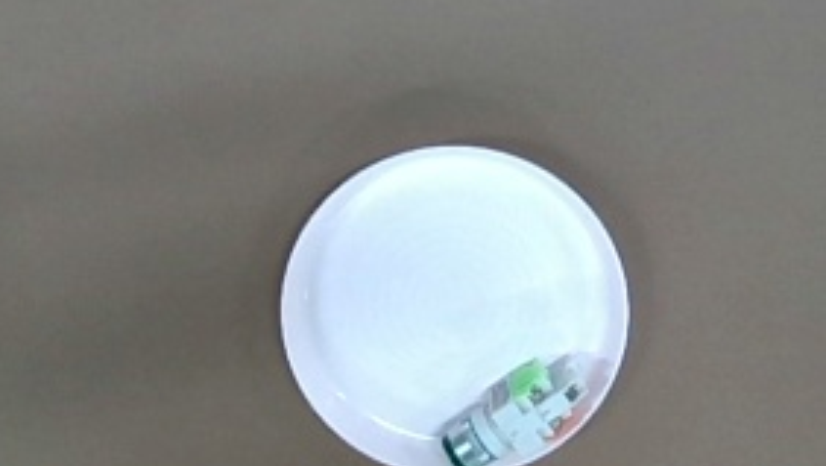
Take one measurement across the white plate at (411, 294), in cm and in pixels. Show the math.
Real size ~ 18.3 cm
Edges: (296, 381), (603, 227)
Size in the image = sqrt((603 - 296)**2 + (381 - 227)**2) = 343 px
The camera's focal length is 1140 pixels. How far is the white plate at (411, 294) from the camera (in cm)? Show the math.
Depth = focal length * real size / size in the image = 1140 * 18.3 / 343 = 60.8 cm
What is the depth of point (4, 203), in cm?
61.4
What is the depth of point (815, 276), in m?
0.612
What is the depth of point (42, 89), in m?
0.604
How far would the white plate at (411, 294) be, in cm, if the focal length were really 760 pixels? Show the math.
Depth = focal length * real size / size in the image = 760 * 18.3 / 343 = 40.5 cm
